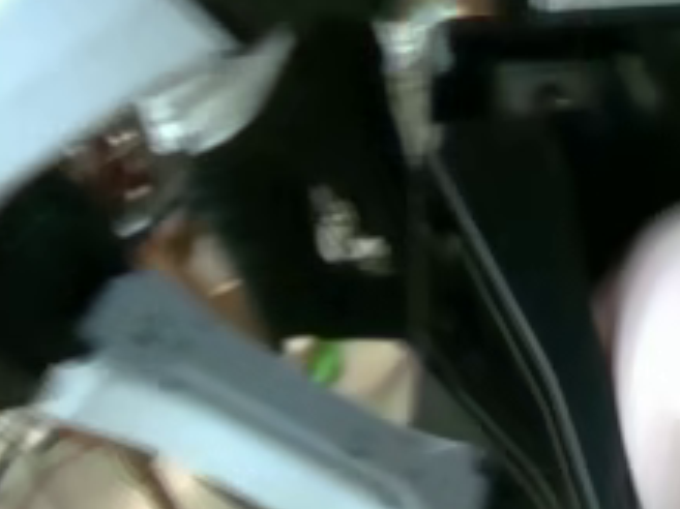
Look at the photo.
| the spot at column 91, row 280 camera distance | 0.442m |
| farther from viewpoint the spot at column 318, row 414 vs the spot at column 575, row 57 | the spot at column 318, row 414 |
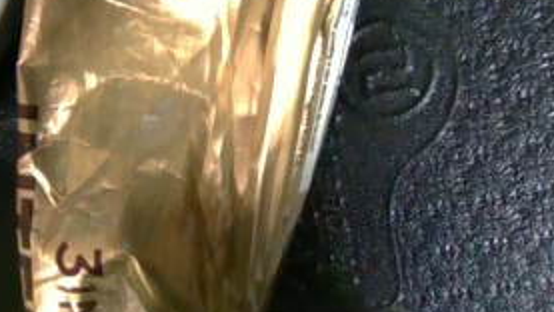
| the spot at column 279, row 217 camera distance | 0.090m |
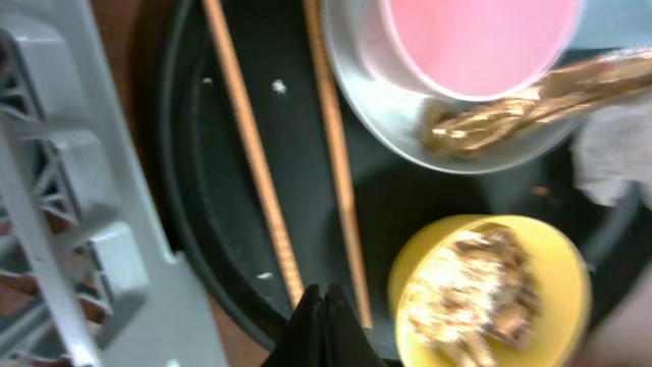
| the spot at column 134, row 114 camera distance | 0.189m |
